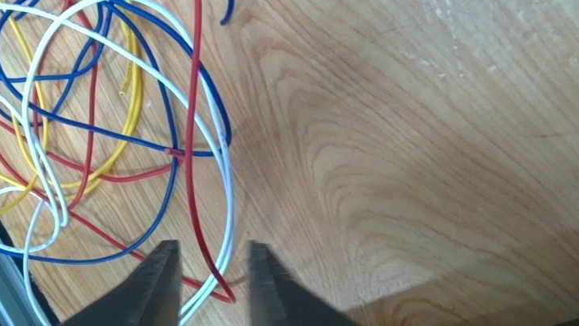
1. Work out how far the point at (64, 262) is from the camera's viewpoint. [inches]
8.7 in.
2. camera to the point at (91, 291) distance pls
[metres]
0.221 m.
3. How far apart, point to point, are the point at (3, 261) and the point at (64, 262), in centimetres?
5.7 cm.
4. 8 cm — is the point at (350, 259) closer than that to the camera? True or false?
False.
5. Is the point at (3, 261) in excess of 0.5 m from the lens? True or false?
False.
